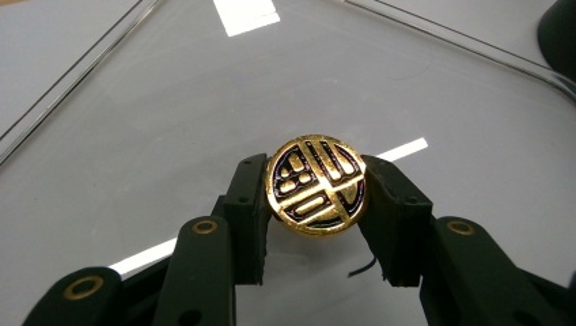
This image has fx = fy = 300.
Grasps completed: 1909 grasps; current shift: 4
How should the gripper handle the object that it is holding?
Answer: It should hold the object securely by its rim with gentle, even pressure to avoid scratching the decorated face.
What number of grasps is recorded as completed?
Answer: 1909 grasps
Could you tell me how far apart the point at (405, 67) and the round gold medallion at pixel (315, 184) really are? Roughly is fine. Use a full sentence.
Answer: The round gold medallion at pixel (315, 184) lies at a distance from the point at (405, 67) of about 106 mm.
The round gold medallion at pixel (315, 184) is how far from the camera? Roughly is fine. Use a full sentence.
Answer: In this image, the depth of the round gold medallion at pixel (315, 184) is roughly 92 mm.
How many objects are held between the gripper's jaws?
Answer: One object
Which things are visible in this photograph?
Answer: A round gold and black disc, dark gripper jaws, a pale glossy surface and a dark object at the upper right
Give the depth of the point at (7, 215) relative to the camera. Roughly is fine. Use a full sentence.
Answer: The photo places the point at (7, 215) at a depth of 119 mm.
